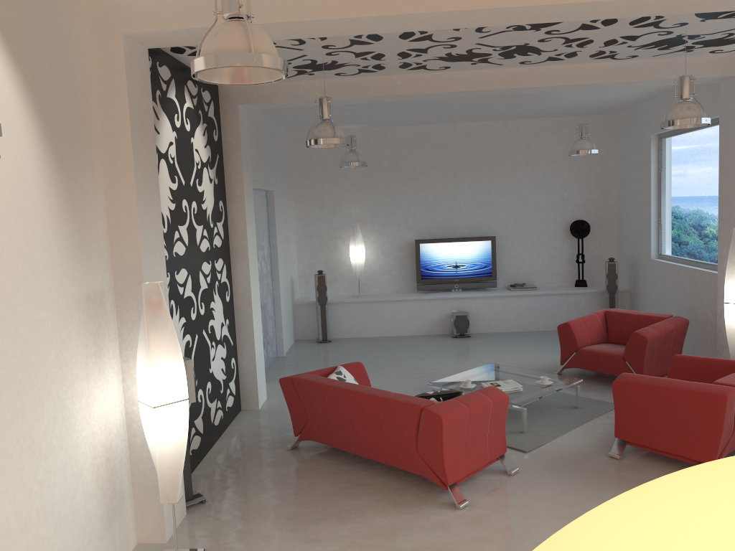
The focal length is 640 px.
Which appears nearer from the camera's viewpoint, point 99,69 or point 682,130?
point 99,69

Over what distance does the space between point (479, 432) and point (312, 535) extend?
1.45 m

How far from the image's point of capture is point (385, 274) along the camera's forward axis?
1112 cm

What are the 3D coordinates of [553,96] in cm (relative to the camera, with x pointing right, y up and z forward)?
(247, 237, 844)

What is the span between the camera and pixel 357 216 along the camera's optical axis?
11.0 m

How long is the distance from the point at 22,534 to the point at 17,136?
192cm

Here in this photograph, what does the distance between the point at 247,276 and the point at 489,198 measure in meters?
5.41

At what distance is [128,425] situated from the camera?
4177 millimetres

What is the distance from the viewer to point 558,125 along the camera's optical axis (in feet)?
35.1

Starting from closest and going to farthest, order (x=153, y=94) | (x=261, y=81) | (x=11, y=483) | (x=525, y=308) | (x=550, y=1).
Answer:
(x=261, y=81) < (x=11, y=483) < (x=550, y=1) < (x=153, y=94) < (x=525, y=308)

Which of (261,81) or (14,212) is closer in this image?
(261,81)

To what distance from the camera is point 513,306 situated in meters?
10.5

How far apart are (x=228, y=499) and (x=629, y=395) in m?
3.29

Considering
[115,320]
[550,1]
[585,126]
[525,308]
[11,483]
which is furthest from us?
[525,308]

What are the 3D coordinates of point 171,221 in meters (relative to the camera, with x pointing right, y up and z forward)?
(-1.59, 0.44, 5.15)

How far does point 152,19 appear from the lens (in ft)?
12.7

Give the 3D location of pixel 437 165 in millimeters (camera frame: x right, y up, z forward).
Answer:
(1195, 1881, 10868)

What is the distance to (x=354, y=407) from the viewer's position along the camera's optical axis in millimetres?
5024

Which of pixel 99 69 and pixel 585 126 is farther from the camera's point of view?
pixel 585 126

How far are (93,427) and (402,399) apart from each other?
6.92ft

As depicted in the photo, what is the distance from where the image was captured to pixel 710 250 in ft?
25.6

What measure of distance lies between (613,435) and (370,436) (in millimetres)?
2338

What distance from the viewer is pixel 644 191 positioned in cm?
954
